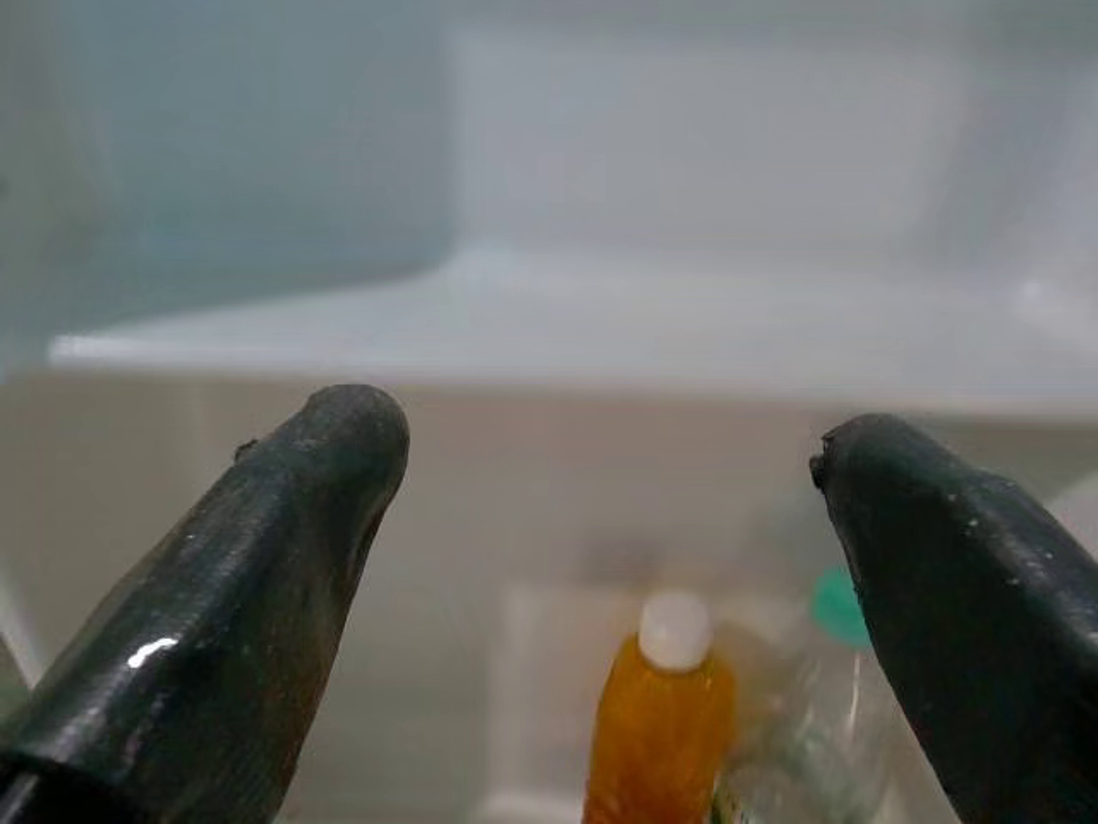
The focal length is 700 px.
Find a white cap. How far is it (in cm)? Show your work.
Position in the image: (676, 627)
Edge pixels: (675, 591), (675, 670)
Size in the image = 670 − 591 = 79 px
True size ≈ 3.2 cm
Distance from the camera = focal length × true size ÷ size in the image = 700 × 3.2 ÷ 79 = 28.4 cm
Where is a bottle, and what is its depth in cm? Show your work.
Position in the image: (661, 742)
Edge pixels: (599, 703), (732, 721)
Size in the image = √((732 − 599)² + (721 − 703)²) = 134 px
True size ≈ 5.7 cm
Distance from the camera = focal length × true size ÷ size in the image = 700 × 5.7 ÷ 134 = 29.8 cm
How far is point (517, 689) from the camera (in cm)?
33.3
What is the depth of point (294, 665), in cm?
6.7
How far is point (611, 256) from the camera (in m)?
0.210
